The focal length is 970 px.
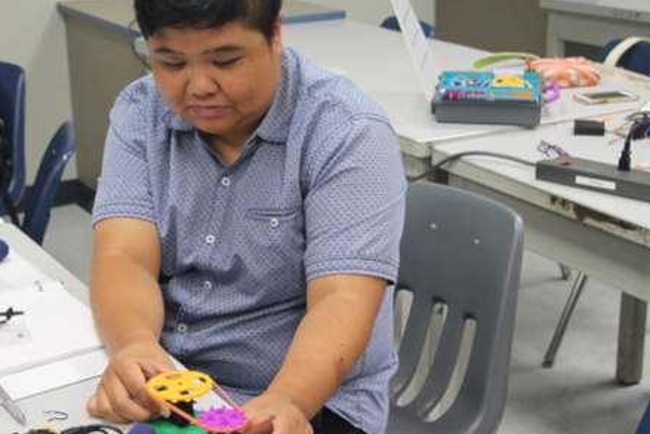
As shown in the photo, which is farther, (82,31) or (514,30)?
(514,30)

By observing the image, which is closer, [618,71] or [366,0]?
[618,71]

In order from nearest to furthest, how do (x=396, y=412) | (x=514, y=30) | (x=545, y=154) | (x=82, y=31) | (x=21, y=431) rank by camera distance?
(x=21, y=431)
(x=396, y=412)
(x=545, y=154)
(x=82, y=31)
(x=514, y=30)

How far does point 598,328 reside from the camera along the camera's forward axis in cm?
296

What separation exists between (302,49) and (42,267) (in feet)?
5.98

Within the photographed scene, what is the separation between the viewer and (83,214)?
401cm

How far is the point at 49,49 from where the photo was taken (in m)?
3.95

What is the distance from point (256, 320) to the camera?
135 cm

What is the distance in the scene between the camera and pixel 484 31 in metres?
4.75

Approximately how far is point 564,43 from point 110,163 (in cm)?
321

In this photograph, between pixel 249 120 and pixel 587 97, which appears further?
pixel 587 97

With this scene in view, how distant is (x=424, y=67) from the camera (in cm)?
239

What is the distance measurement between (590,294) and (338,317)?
7.13ft

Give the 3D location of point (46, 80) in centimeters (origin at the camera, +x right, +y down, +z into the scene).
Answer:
(-115, -56, 397)

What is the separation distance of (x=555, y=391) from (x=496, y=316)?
3.77ft

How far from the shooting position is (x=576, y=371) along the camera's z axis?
2714 millimetres

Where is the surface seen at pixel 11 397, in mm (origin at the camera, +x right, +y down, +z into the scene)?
(-363, 209, 1104)

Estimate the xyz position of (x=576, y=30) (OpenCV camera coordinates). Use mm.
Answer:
(1044, -774, 4050)

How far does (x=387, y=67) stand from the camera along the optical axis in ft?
9.44

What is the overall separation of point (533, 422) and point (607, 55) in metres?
1.20

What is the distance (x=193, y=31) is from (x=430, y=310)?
0.77 m

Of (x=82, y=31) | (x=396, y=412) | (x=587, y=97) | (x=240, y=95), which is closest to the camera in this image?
(x=240, y=95)

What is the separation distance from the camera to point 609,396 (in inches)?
102
